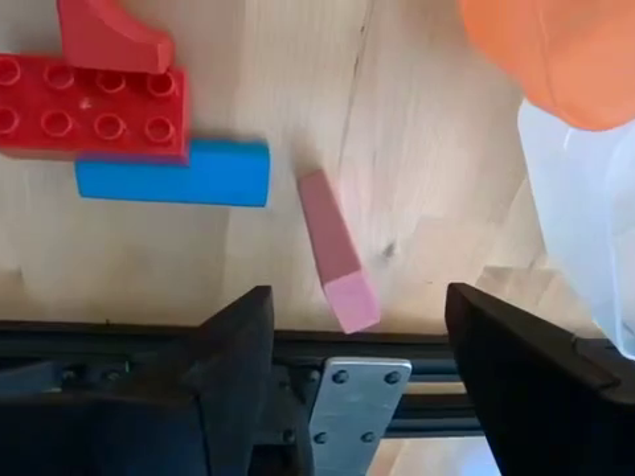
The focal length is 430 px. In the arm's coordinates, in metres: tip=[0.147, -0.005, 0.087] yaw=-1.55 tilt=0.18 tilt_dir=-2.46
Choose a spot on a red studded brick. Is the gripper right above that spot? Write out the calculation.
Red studded brick: pixel (87, 107)
Spot straight below the gripper: (334, 231)
Gap right in the picture ≈ -0.080 m
Gap up in the picture ≈ 0.038 m
Picture right, in the arm's axes = (cos(yaw), sin(yaw)) = (cos(-1.55), sin(-1.55)) = (0.021, -1.000)
Picture up, in the arm's axes = (-sin(yaw), cos(yaw)) = (1.000, 0.021)
Move = gap right · picture right + gap up · picture up = -0.080 · (0.021, -1.000) + 0.038 · (1.000, 0.021) = (0.036, 0.081) m
New position = tip + move = (0.147, -0.005) + (0.036, 0.081) = (0.183, 0.076) m
Length of the move = √(0.036² + 0.081²) = 0.089 m
Lined up (within 0.02 m)? 0.089 ≥ 0.02, so no
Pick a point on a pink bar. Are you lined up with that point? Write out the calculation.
Pink bar: pixel (336, 251)
Spot straight below the gripper: (334, 231)
Gap right in the picture ≈ 0.000 m
Gap up in the picture ≈ -0.004 m
Picture right, in the arm's axes = (cos(yaw), sin(yaw)) = (cos(-1.55), sin(-1.55)) = (0.021, -1.000)
Picture up, in the arm's axes = (-sin(yaw), cos(yaw)) = (1.000, 0.021)
Move = gap right · picture right + gap up · picture up = 0.000 · (0.021, -1.000) + (-0.004) · (1.000, 0.021) = (-0.004, 0.000) m
New position = tip + move = (0.147, -0.005) + (-0.004, 0.000) = (0.143, -0.005) m
Length of the move = √((-0.004)² + 0.000²) = 0.004 m
Lined up (within 0.02 m)? 0.004 < 0.02, so yes
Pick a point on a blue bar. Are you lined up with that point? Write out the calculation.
Blue bar: pixel (175, 172)
Spot straight below the gripper: (334, 231)
Gap right in the picture ≈ -0.059 m
Gap up in the picture ≈ 0.009 m
Picture right, in the arm's axes = (cos(yaw), sin(yaw)) = (cos(-1.55), sin(-1.55)) = (0.021, -1.000)
Picture up, in the arm's axes = (-sin(yaw), cos(yaw)) = (1.000, 0.021)
Move = gap right · picture right + gap up · picture up = -0.059 · (0.021, -1.000) + 0.009 · (1.000, 0.021) = (0.008, 0.059) m
New position = tip + move = (0.147, -0.005) + (0.008, 0.059) = (0.155, 0.054) m
Length of the move = √(0.008² + 0.059²) = 0.060 m
Lined up (within 0.02 m)? 0.060 ≥ 0.02, so no
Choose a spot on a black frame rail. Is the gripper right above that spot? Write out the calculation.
Black frame rail: pixel (422, 413)
Spot straight below the gripper: (334, 231)
Gap right in the picture ≈ 0.070 m
Gap up in the picture ≈ -0.165 m
Picture right, in the arm's axes = (cos(yaw), sin(yaw)) = (cos(-1.55), sin(-1.55)) = (0.021, -1.000)
Picture up, in the arm's axes = (-sin(yaw), cos(yaw)) = (1.000, 0.021)
Move = gap right · picture right + gap up · picture up = 0.070 · (0.021, -1.000) + (-0.165) · (1.000, 0.021) = (-0.164, -0.073) m
New position = tip + move = (0.147, -0.005) + (-0.164, -0.073) = (-0.017, -0.078) m
Length of the move = √((-0.164)² + (-0.073)²) = 0.180 m
Lined up (within 0.02 m)? 0.180 ≥ 0.02, so no
